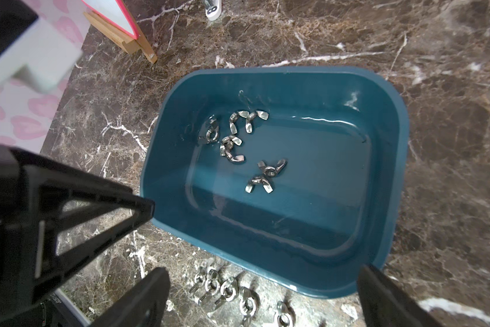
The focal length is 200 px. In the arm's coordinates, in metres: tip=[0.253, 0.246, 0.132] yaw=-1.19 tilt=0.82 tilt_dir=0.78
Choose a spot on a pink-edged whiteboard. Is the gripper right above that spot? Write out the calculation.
Pink-edged whiteboard: pixel (105, 3)
Where the gripper would land: (304, 253)
Offset right in the image ~ -0.273 m
Offset up in the image ~ 0.333 m
Image right, in the arm's axes = (cos(yaw), sin(yaw)) = (cos(-1.19), sin(-1.19)) = (0.372, -0.928)
Image up, in the arm's axes = (-sin(yaw), cos(yaw)) = (0.928, 0.372)
Move = offset right * image right + offset up * image up = -0.273 * (0.372, -0.928) + 0.333 * (0.928, 0.372) = (0.207, 0.377) m
Goal = tip + move = (0.253, 0.246) + (0.207, 0.377) = (0.460, 0.623) m
Distance to move = sqrt(0.207**2 + 0.377**2) = 0.430 m
Lined up (within 0.02 m)? 0.430 >= 0.02, so no
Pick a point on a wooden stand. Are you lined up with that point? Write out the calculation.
Wooden stand: pixel (131, 44)
Where the gripper would land: (304, 253)
Offset right in the image ~ -0.255 m
Offset up in the image ~ 0.287 m
Image right, in the arm's axes = (cos(yaw), sin(yaw)) = (cos(-1.19), sin(-1.19)) = (0.372, -0.928)
Image up, in the arm's axes = (-sin(yaw), cos(yaw)) = (0.928, 0.372)
Move = offset right * image right + offset up * image up = -0.255 * (0.372, -0.928) + 0.287 * (0.928, 0.372) = (0.171, 0.343) m
Goal = tip + move = (0.253, 0.246) + (0.171, 0.343) = (0.424, 0.589) m
Distance to move = sqrt(0.171**2 + 0.343**2) = 0.383 m
Lined up (within 0.02 m)? 0.383 >= 0.02, so no
